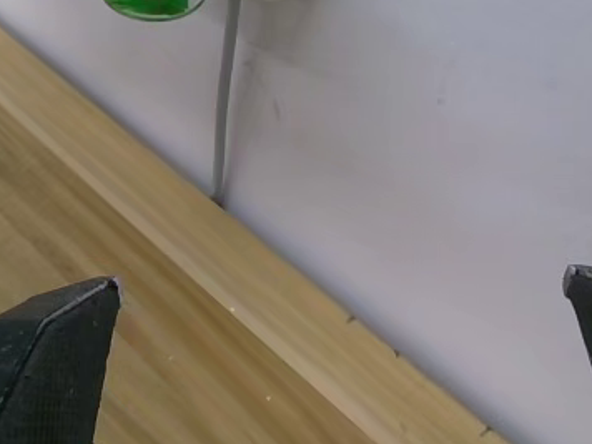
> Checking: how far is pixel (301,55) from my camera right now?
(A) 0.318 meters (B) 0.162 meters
(A) 0.318 meters
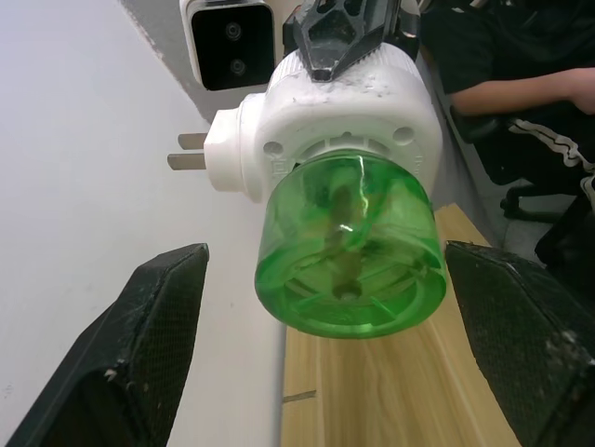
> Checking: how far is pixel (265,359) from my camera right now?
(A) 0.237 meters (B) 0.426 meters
(B) 0.426 meters
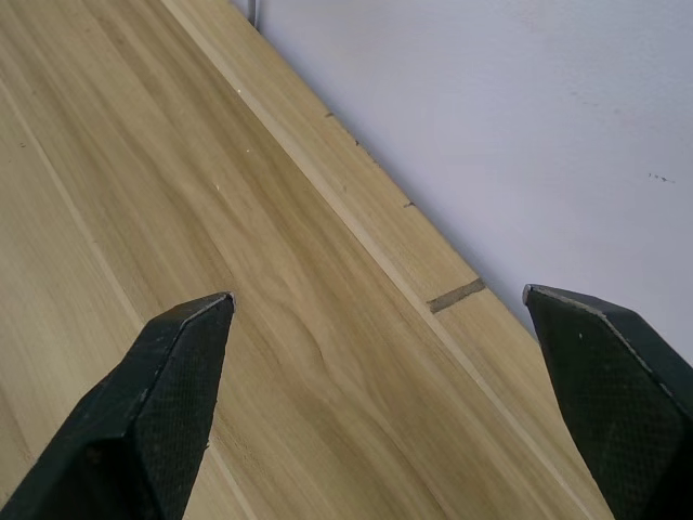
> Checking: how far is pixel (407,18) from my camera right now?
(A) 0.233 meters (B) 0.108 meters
(A) 0.233 meters
